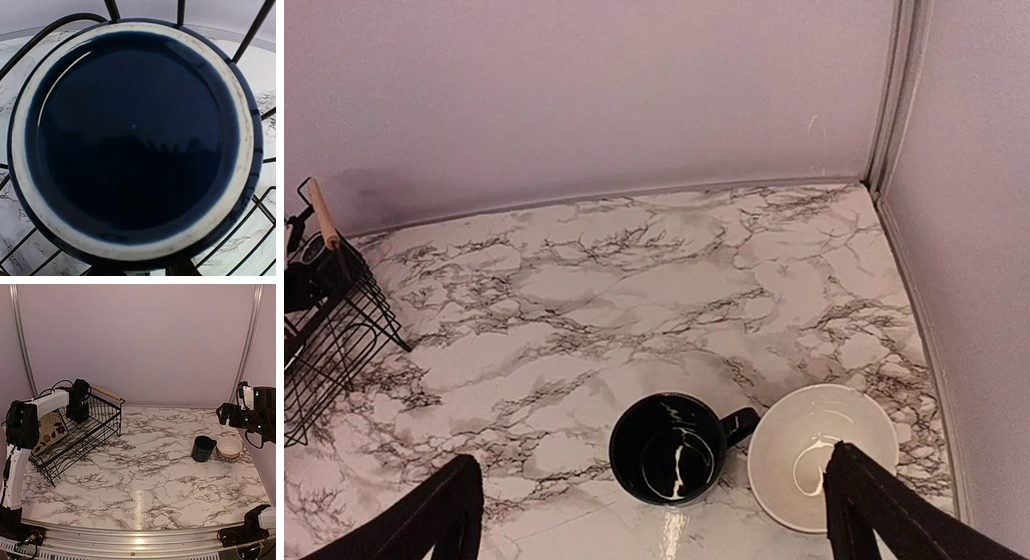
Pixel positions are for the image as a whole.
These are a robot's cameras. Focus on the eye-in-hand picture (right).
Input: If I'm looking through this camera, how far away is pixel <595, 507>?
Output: That's 13 inches.
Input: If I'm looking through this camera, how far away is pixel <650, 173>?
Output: That's 23 inches.
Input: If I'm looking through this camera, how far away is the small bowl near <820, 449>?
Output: That's 12 inches.
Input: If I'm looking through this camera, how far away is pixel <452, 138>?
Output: That's 21 inches.
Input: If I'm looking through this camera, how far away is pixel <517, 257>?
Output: That's 21 inches.
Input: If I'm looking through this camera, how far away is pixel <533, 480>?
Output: That's 14 inches.
